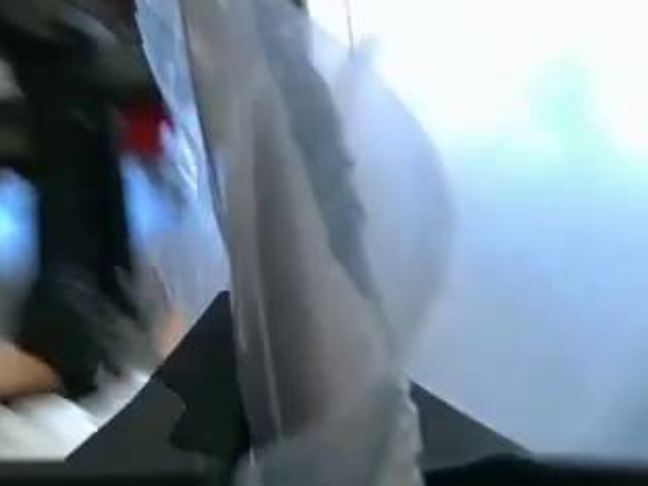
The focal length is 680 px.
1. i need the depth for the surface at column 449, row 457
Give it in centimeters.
Somewhere near 6.1 centimeters.
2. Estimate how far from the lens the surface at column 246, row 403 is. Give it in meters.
It's about 0.071 meters away.
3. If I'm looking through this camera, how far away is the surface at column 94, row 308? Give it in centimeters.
I'd estimate 56.7 centimeters.
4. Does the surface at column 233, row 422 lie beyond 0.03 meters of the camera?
Yep.
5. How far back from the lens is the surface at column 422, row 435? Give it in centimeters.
Somewhere near 6.6 centimeters.
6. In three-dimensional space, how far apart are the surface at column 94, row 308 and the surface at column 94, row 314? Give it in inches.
I'd say 0.2 inches.
